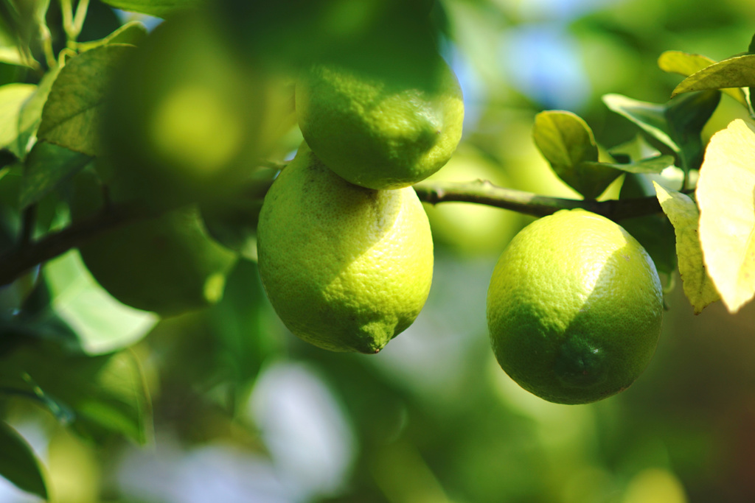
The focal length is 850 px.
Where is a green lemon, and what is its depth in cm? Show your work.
Position in the image: (342, 257)
Opposite edges: (282, 171), (397, 334)
Apparent size = sqrt((397 - 282)**2 + (334 - 171)**2) = 199 px
True size ~ 7.3 cm
Distance from the camera = focal length * true size / apparent size = 850 * 7.3 / 199 = 31.2 cm
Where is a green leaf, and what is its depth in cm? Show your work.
Position in the image: (688, 247)
Opposite edges: (672, 191), (704, 307)
Apparent size = sqrt((704 - 672)**2 + (307 - 191)**2) = 120 px
True size ~ 4.2 cm
Distance from the camera = focal length * true size / apparent size = 850 * 4.2 / 120 = 29.8 cm
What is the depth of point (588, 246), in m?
0.320
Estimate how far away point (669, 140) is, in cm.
39.4
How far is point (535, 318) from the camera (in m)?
0.313
